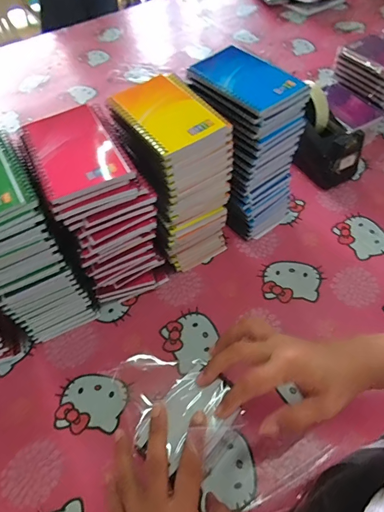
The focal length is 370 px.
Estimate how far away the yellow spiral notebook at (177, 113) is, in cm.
41.9
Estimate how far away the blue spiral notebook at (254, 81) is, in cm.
44.9
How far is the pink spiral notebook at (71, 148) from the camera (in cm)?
39.2
